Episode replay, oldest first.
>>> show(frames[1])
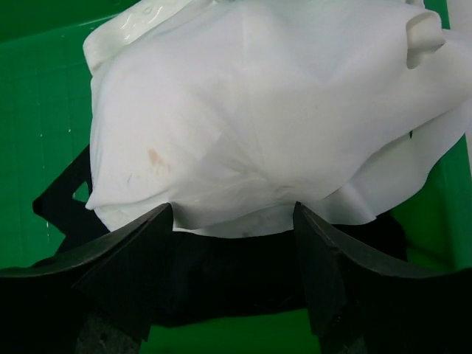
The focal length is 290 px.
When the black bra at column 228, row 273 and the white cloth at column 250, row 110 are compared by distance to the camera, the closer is the white cloth.
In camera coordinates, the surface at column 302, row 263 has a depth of 131 mm.
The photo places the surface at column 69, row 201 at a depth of 215 mm.
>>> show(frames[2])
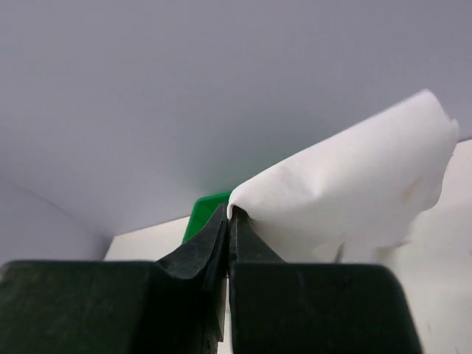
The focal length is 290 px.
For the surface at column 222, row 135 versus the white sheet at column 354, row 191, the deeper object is the surface at column 222, row 135.
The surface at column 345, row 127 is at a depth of 506 mm.
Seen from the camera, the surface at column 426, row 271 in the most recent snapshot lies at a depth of 405 mm.
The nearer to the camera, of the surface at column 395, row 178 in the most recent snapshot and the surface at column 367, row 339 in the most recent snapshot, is the surface at column 367, row 339 in the most recent snapshot.
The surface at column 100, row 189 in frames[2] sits 732 mm from the camera.
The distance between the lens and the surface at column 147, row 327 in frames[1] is 114 mm.
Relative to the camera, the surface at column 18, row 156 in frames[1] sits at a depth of 228 mm.
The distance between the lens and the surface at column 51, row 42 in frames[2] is 446 mm.
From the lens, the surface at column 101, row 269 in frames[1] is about 77 mm away.
